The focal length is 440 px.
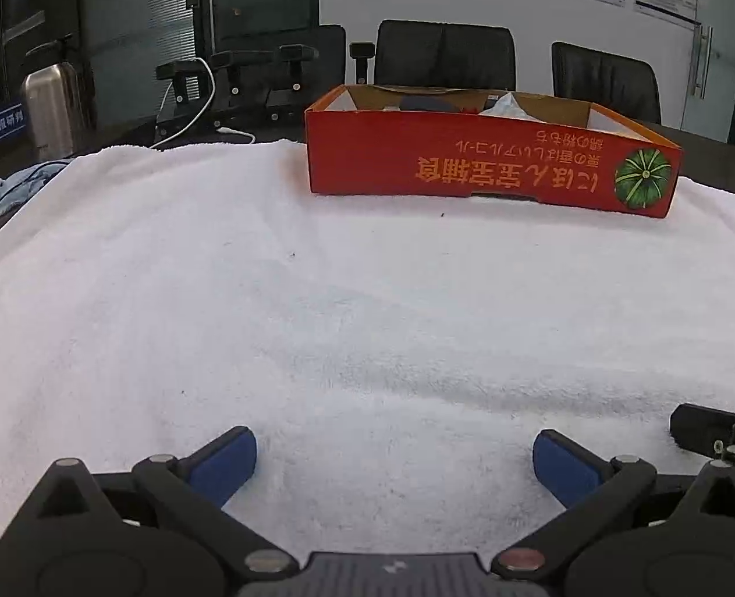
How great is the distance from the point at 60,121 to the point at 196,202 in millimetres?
621

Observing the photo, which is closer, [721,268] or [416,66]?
[721,268]

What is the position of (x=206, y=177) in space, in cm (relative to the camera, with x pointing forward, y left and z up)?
(39.8, 15.9, 12.0)

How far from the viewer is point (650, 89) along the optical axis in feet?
4.325

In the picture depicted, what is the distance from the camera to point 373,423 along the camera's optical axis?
0.157 meters

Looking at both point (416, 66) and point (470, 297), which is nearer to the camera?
point (470, 297)

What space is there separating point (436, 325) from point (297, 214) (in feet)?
0.517

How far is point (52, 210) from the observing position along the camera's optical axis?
356mm

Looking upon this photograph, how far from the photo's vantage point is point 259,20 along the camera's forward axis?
8.045ft

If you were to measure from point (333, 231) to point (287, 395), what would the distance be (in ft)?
0.476

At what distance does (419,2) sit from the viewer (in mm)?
2285

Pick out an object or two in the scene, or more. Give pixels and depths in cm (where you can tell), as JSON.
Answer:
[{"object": "white cable", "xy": [209, 99]}, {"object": "steel thermos", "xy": [53, 110], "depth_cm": 63.0}, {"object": "blue cloth", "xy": [3, 192]}, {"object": "red cardboard box", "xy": [492, 171], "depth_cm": 31.9}, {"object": "white towel", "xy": [341, 314], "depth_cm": 21.1}]

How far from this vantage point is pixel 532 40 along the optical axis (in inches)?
91.50

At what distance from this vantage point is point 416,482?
5.34 inches

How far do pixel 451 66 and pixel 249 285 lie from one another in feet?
4.396

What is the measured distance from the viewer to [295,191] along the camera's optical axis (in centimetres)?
35.0

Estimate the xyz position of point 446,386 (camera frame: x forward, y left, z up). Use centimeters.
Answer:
(17.1, -3.2, -3.5)

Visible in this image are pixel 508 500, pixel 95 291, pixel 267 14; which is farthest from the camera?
pixel 267 14
